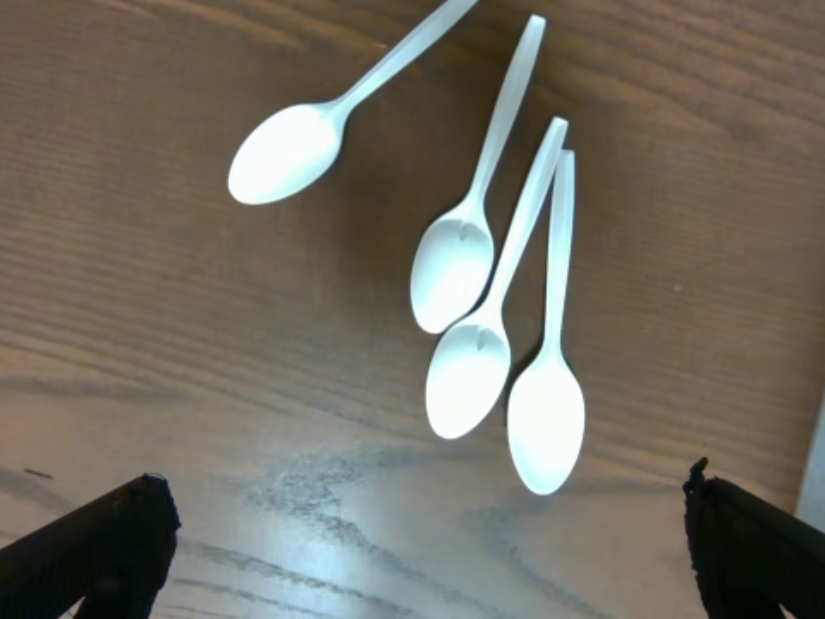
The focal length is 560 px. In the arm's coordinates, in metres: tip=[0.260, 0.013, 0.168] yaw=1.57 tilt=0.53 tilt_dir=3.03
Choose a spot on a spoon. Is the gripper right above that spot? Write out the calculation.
Spoon: pixel (289, 148)
Spot straight below the gripper: (399, 403)
Error right in the picture ≈ -0.054 m
Error up in the picture ≈ 0.121 m
Picture right, in the arm's axes = (cos(yaw), sin(yaw)) = (cos(1.57), sin(1.57)) = (0.001, 1.000)
Picture up, in the arm's axes = (-sin(yaw), cos(yaw)) = (-1.000, 0.001)
Move = error right * picture right + error up * picture up = -0.054 * (0.001, 1.000) + 0.121 * (-1.000, 0.001) = (-0.121, -0.054) m
New position = tip + move = (0.260, 0.013) + (-0.121, -0.054) = (0.139, -0.041) m
Length of the move = sqrt((-0.121)^2 + (-0.054)^2) = 0.133 m
Lined up (within 0.02 m)? 0.133 >= 0.02, so no
